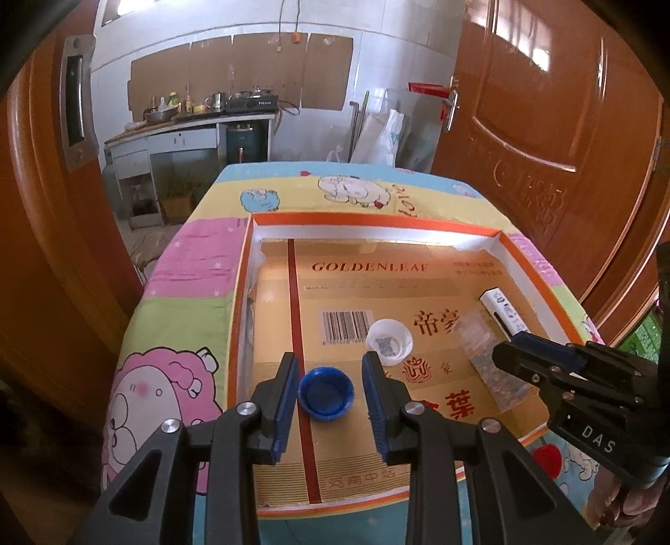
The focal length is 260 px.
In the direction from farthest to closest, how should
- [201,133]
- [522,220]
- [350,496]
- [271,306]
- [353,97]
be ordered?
1. [353,97]
2. [201,133]
3. [522,220]
4. [271,306]
5. [350,496]

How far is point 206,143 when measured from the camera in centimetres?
123.8

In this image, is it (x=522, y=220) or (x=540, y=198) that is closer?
(x=540, y=198)

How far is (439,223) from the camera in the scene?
25.8 centimetres

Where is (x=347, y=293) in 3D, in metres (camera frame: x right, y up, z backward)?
(0.011, 0.000, -0.202)

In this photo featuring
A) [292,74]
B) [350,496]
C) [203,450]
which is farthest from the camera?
[292,74]

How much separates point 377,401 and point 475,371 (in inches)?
4.85

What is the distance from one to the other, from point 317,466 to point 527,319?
24.1 cm

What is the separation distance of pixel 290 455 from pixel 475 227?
0.295 meters

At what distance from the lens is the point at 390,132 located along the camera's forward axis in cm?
119.0

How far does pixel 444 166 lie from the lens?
2.971 ft

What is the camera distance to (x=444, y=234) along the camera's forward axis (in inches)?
10.51

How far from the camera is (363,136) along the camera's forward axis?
1404mm

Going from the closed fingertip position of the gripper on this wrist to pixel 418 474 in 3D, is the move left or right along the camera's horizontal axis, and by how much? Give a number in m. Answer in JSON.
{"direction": "right", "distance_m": 0.022}

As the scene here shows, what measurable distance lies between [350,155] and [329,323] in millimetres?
1902

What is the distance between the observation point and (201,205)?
0.987 ft

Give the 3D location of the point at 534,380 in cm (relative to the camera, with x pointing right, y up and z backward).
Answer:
(11.7, -5.1, -10.9)

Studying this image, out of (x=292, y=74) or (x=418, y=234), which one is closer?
(x=418, y=234)

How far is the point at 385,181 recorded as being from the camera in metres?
0.412

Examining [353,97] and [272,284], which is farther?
[353,97]

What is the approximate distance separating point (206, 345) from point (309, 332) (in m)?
0.072

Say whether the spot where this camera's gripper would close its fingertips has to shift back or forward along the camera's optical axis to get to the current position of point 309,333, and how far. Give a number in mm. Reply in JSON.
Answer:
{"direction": "forward", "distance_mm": 41}

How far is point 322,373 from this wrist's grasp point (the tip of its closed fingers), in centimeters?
1.5

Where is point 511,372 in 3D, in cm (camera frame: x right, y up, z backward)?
(11.5, -5.1, -13.0)

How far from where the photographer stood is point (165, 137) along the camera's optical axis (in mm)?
1114

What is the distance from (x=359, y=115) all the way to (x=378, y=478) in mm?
2150

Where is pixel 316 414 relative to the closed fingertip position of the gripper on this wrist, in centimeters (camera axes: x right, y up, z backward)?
(-0.8, -3.0, 0.4)
